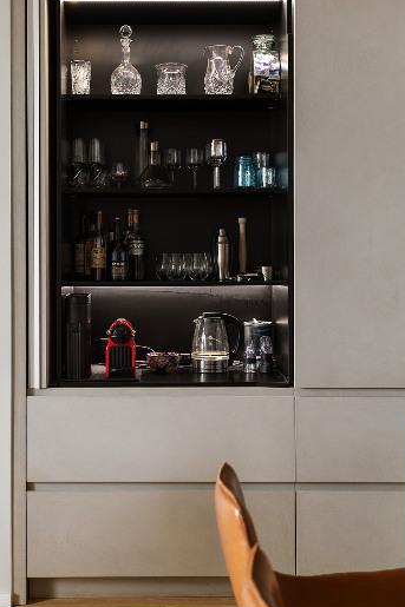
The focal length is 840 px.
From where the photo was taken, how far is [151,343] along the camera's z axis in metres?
3.63

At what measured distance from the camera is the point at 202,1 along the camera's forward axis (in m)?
3.18

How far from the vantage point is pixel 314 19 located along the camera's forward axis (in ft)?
10.1

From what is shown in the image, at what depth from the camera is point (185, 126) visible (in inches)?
141

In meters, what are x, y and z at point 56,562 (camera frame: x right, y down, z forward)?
(-0.54, 0.96, 3.14)

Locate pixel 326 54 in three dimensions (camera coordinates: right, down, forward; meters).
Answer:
(0.46, -0.93, 3.10)

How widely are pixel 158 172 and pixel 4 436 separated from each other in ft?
3.91

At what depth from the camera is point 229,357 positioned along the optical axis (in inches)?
138

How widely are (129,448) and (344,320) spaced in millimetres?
932

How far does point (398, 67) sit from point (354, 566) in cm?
186

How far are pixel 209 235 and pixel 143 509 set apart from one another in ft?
3.91

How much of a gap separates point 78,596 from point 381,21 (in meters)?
2.45

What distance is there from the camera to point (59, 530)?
313cm

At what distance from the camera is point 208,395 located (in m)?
3.14

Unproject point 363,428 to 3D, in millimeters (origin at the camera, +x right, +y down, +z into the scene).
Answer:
(595, 463, 3154)

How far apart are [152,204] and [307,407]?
3.64 ft

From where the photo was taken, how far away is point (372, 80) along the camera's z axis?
3108mm

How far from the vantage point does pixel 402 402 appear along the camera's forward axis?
316 centimetres
